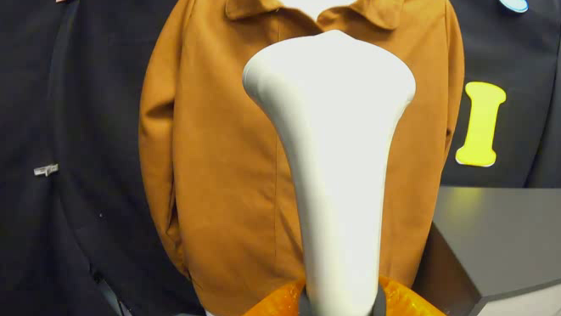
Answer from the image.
Which is at a greater distance from the camera, the garment steamer at (331, 181) or pixel (558, 74)?
(1) pixel (558, 74) (2) the garment steamer at (331, 181)
(1) pixel (558, 74)
I need the actual distance from the garment steamer at (331, 181) to pixel (143, 276), not the on-screen one.
(1) 114.3 centimeters (2) 390.1 centimeters (3) 720.7 centimeters (4) 211.1 centimeters
(1) 114.3 centimeters
Measured from the camera, is pixel (503, 83) farther than pixel (333, 201)?
(1) No (2) Yes
(2) Yes
checking depth order, pixel (143, 276) or pixel (133, 155) nearer the camera?
(1) pixel (133, 155) (2) pixel (143, 276)
(1) pixel (133, 155)
Find the distance between pixel (241, 98) and the camera.
(1) 43.4 centimeters (2) 19.9 centimeters (3) 29.4 centimeters
(3) 29.4 centimeters
